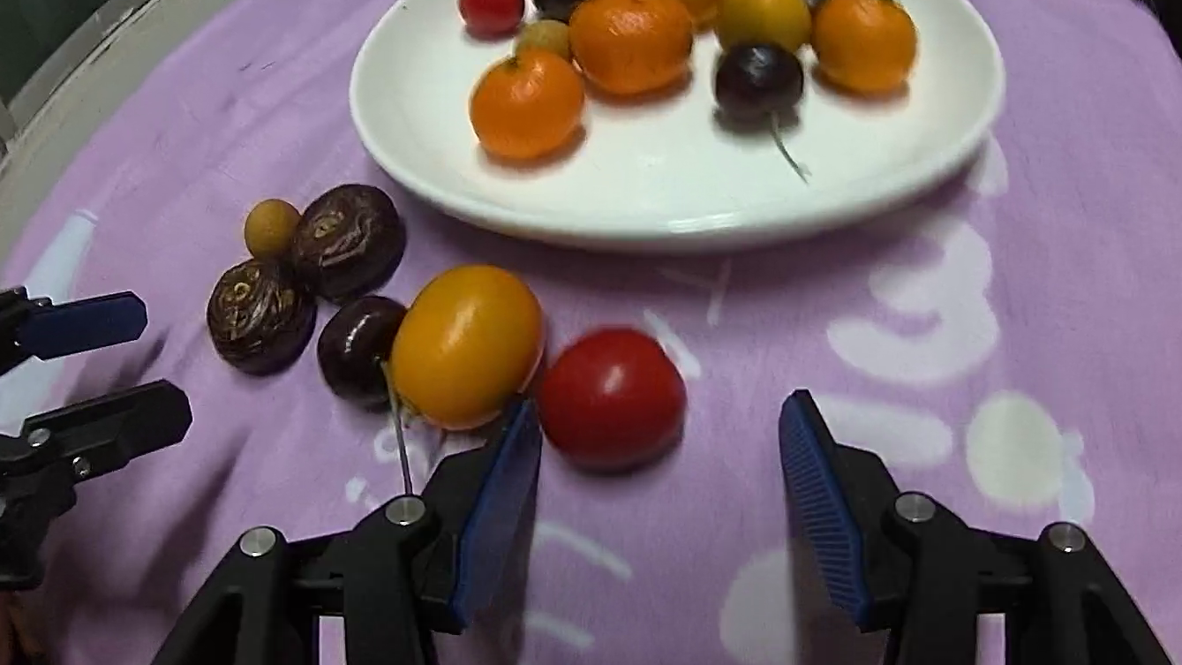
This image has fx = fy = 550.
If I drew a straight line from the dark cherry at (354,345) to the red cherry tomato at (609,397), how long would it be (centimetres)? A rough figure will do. 7 centimetres
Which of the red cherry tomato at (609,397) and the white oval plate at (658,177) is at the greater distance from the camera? the white oval plate
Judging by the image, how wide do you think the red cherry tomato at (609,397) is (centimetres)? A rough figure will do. 3 centimetres
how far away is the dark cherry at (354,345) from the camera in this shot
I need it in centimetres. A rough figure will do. 12 centimetres
